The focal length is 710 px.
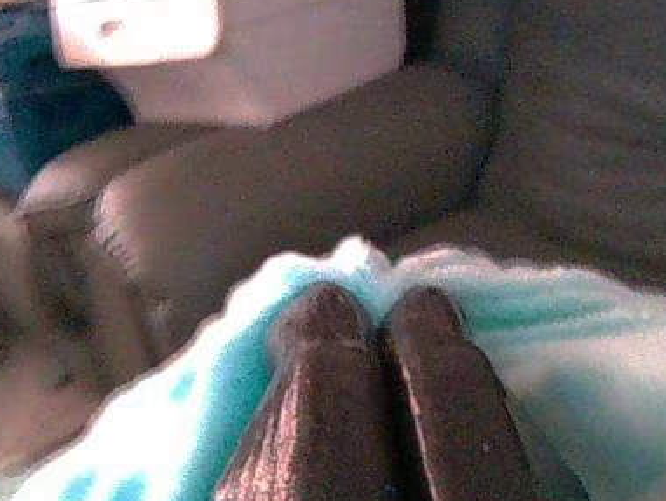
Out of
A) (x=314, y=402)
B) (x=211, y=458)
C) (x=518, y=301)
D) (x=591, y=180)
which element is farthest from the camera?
(x=591, y=180)

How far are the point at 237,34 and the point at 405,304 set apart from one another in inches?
32.50

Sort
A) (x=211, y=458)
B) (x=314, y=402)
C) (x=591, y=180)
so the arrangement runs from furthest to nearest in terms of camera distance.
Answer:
(x=591, y=180) → (x=211, y=458) → (x=314, y=402)

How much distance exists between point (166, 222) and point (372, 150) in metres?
0.290

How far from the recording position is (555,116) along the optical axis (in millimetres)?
902

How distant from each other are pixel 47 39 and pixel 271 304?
110.4 centimetres

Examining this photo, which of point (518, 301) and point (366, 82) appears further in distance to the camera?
point (366, 82)

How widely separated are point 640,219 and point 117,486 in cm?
85.6

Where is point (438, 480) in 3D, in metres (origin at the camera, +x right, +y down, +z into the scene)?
(0.009, 0.020, 0.062)

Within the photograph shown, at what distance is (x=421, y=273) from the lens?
113 millimetres

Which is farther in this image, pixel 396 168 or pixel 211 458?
pixel 396 168

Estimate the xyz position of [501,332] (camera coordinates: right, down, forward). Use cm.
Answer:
(2.6, 1.3, 11.0)

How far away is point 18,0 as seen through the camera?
117.0 centimetres

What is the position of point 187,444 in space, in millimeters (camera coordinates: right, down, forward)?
(-19, 25, 90)

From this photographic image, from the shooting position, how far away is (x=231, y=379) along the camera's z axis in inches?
3.83

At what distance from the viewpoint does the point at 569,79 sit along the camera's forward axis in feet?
2.921

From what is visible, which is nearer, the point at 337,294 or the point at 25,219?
the point at 337,294

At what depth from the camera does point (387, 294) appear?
0.105 meters

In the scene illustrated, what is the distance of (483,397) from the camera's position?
0.072m

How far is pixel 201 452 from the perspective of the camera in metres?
0.090

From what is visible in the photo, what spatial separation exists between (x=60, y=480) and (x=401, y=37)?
1105 millimetres

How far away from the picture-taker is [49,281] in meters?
1.134

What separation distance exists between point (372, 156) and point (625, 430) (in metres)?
0.859
